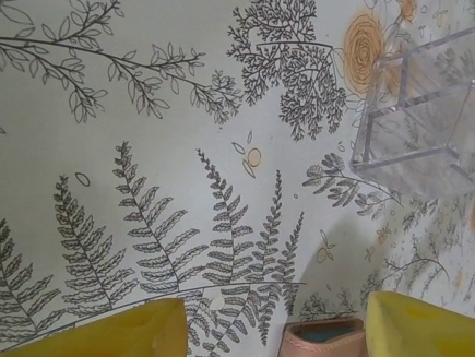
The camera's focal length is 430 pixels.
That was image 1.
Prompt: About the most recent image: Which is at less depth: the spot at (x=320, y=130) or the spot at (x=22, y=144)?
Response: Closer: the spot at (x=22, y=144)

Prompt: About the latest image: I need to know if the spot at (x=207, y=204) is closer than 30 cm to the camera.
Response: yes

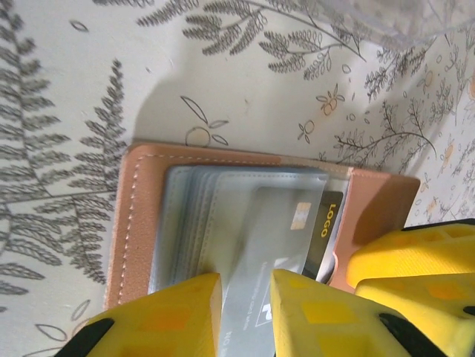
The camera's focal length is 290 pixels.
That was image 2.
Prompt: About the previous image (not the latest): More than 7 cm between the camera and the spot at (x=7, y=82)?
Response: yes

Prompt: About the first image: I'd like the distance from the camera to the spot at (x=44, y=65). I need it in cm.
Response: About 11.0 cm from the camera.

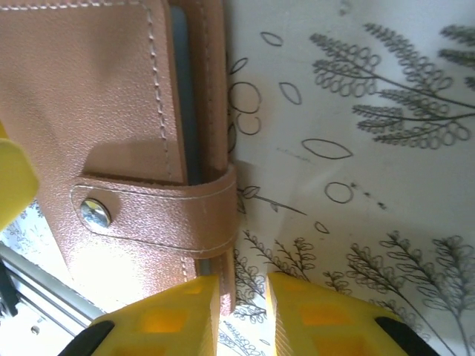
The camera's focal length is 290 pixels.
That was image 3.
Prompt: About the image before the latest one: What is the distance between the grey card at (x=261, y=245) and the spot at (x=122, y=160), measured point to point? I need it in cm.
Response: Close to 5.8 cm.

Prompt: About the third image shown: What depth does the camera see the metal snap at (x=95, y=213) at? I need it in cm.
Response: The depth is 8.4 cm.

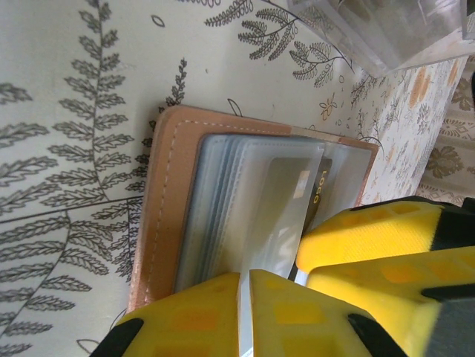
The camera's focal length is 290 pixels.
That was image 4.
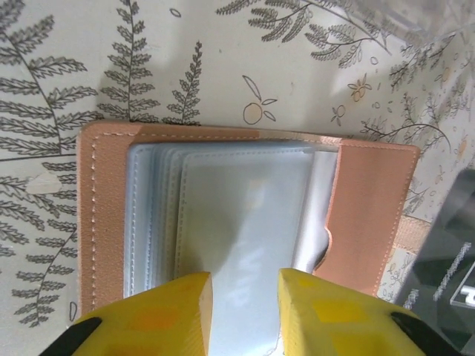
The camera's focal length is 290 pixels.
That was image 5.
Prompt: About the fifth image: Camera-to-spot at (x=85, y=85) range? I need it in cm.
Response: It's roughly 7.2 cm from the lens.

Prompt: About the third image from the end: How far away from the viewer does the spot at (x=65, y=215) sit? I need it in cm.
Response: Estimated at 9.8 cm.

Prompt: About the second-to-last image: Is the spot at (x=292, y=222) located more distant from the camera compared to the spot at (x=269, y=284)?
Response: yes

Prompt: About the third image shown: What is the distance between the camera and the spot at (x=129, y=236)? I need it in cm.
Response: Roughly 8.5 cm.

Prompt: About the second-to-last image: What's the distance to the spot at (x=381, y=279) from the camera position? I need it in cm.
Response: The spot at (x=381, y=279) sits about 8.7 cm away.

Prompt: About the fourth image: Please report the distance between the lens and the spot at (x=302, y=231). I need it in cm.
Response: Maybe 13.2 cm.

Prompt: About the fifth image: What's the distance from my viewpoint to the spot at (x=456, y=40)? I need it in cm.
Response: 18.1 cm or so.

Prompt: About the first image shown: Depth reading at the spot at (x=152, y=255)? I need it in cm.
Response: The depth is 14.3 cm.

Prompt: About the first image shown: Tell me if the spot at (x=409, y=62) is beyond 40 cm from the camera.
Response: no

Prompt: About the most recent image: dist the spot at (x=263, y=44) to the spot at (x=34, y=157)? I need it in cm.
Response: Somewhere around 7.7 cm.

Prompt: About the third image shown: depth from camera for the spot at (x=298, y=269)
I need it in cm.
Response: It's about 8.6 cm away.

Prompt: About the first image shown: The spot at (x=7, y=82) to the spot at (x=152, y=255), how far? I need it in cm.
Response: Around 6.7 cm, point to point.

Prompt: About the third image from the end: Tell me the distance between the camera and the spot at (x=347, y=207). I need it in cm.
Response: 7.0 cm.

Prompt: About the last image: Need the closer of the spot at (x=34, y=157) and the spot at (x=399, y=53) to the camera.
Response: It looks like the spot at (x=34, y=157) is nearer.

